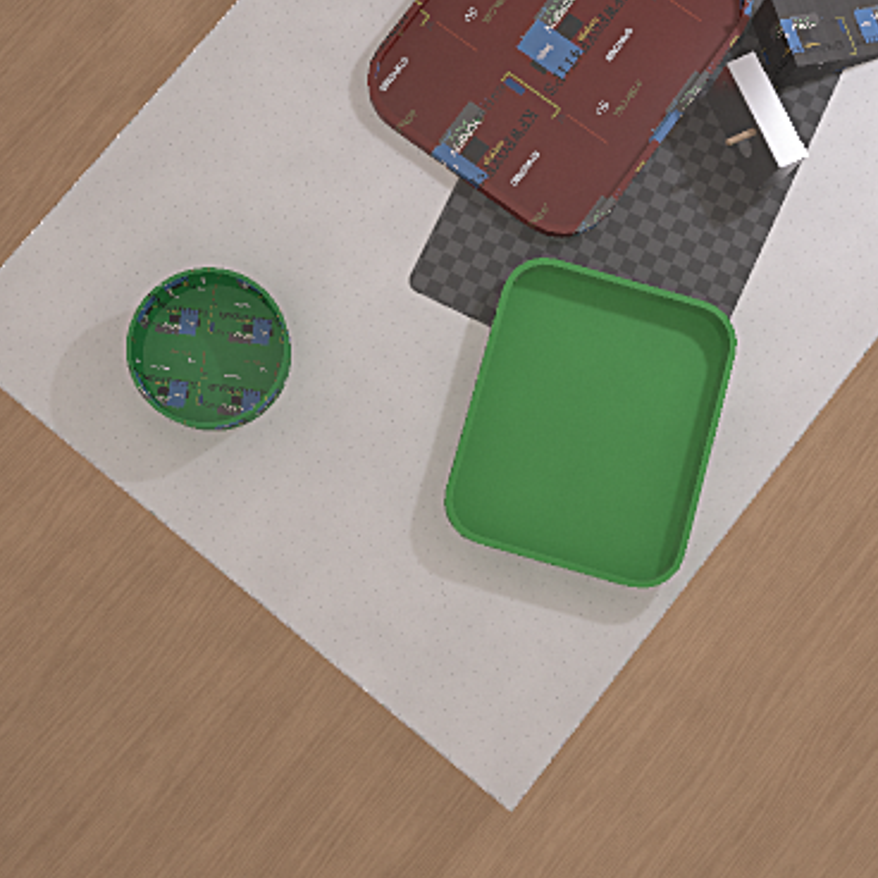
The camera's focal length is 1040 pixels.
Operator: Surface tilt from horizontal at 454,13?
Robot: around 0 deg
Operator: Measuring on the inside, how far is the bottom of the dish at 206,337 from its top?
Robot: around 36 mm
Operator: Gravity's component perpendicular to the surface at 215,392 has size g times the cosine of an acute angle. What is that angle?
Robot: around 0 deg
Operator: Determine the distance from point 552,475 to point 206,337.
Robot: around 316 mm
